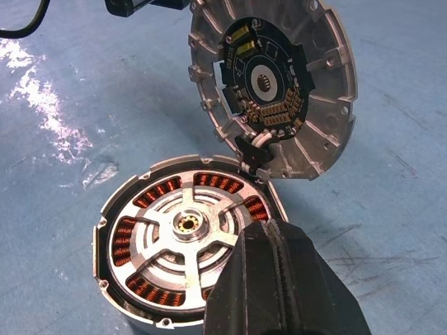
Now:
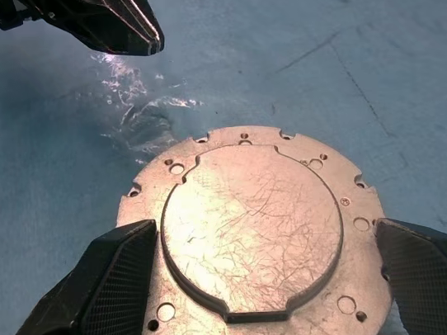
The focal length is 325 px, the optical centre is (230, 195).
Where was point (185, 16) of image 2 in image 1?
[114, 79]
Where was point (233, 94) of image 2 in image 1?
[164, 133]
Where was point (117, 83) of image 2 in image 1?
[66, 143]
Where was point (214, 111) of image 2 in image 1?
[151, 150]
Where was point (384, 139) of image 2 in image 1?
hidden
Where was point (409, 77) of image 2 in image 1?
hidden
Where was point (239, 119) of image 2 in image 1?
[172, 151]
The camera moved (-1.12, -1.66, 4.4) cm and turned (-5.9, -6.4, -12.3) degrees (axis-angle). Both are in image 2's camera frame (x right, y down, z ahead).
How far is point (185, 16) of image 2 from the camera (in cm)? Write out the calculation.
Match in image 1: (114, 79)
Lens distortion: small
Corrected for the turn = (114, 79) rotated by (5.9, 6.4, 12.3) degrees = (180, 25)
Shift in y = 25 − 16 = 9 px, too small to triangulate
Depth by eye ≈ 24.4 cm
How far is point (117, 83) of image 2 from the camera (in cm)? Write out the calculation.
Match in image 1: (66, 143)
Lens distortion: small
Corrected for the turn = (66, 143) rotated by (5.9, 6.4, 12.3) degrees = (123, 82)
Shift in x = 123 − 117 = 6 px, too small to triangulate
Depth by eye ≈ 20.4 cm
